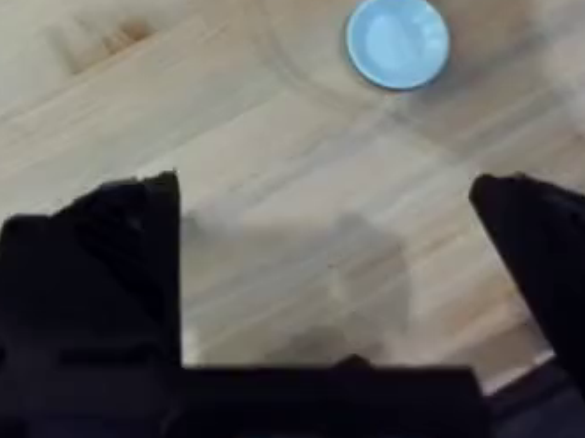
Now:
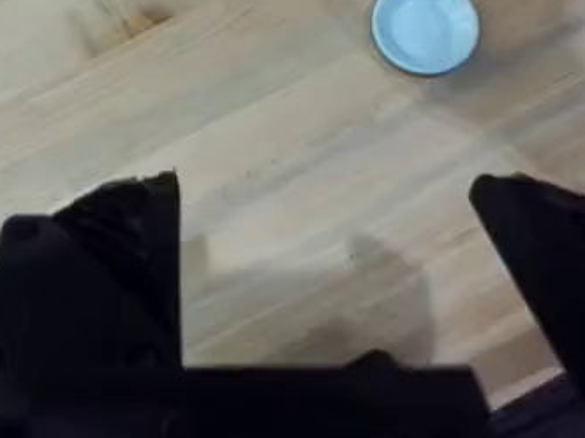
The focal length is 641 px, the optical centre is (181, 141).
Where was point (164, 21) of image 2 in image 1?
[145, 38]
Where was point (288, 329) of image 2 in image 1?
[269, 336]
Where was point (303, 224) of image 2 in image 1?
[283, 235]
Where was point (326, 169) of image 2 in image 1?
[304, 182]
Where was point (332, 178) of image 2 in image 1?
[309, 191]
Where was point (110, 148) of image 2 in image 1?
[95, 165]
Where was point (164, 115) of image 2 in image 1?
[147, 131]
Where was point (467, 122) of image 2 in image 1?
[437, 134]
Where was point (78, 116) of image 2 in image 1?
[63, 135]
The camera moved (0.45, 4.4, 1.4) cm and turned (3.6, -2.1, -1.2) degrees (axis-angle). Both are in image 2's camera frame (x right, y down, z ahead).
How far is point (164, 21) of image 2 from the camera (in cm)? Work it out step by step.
In image 1: (145, 38)
Lens distortion: small
With the camera's turn undone = (145, 38) rotated by (-3.6, 2.1, 1.2) degrees = (170, 79)
Disparity in y = 79 - 21 = 58 px
Pixels from centre = 79 - 141 = -62 px
Depth = (focal length * move down - pixels from centre * move ahead) / disparity = (641 * 4.4 - (-62) * 1.4) / 58 = (2820.4 - (-86.8)) / 58 = 2907.2 / 58 = 50.1 cm
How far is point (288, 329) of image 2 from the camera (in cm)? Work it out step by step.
In image 1: (269, 336)
Lens distortion: small
With the camera's turn undone = (269, 336) rotated by (-3.6, 2.1, 1.2) degrees = (291, 384)
Disparity in y = 384 - 329 = 55 px
Pixels from centre = 384 - 141 = 243 px
Depth = (focal length * move down - pixels from centre * move ahead) / disparity = (641 * 4.4 - 243 * 1.4) / 55 = (2820.4 - 340.2) / 55 = 2480.2 / 55 = 45.1 cm
